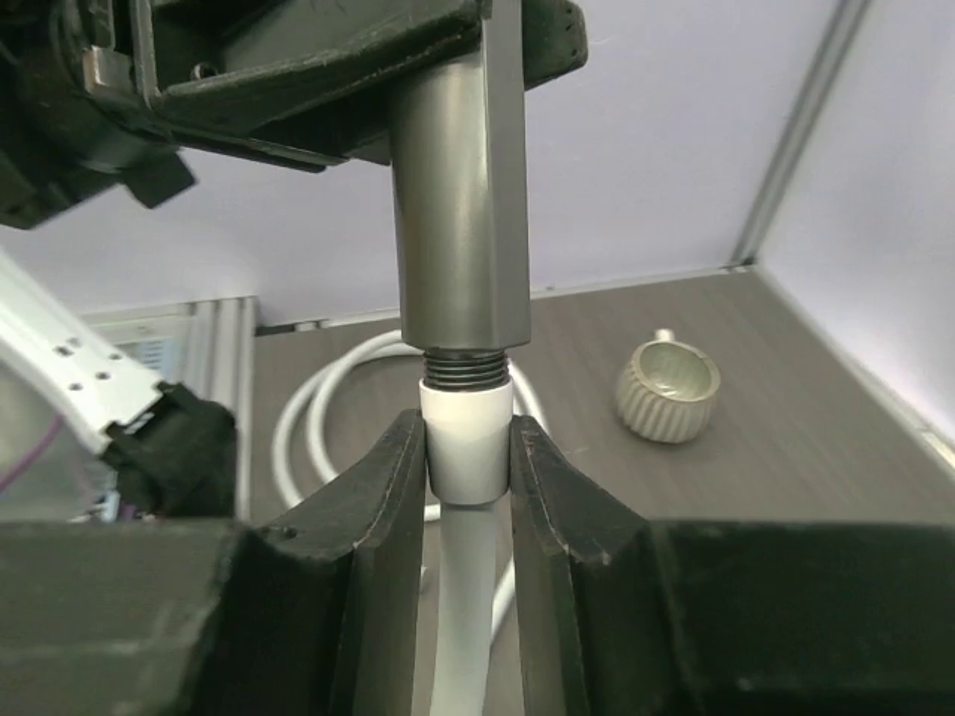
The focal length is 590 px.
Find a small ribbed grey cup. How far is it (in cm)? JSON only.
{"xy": [654, 406], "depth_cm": 56.9}
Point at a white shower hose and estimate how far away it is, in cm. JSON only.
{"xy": [323, 384], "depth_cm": 63.4}
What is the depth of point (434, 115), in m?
0.11
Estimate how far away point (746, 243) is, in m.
0.88
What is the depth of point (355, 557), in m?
0.06
